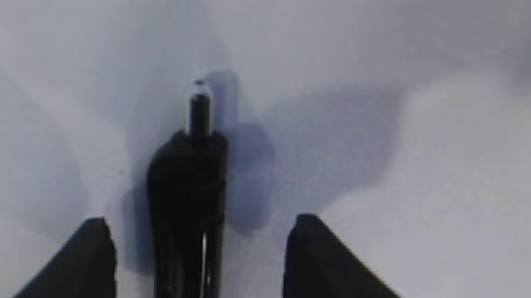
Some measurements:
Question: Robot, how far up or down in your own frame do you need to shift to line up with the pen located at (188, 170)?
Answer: Up: 1.6 centimetres

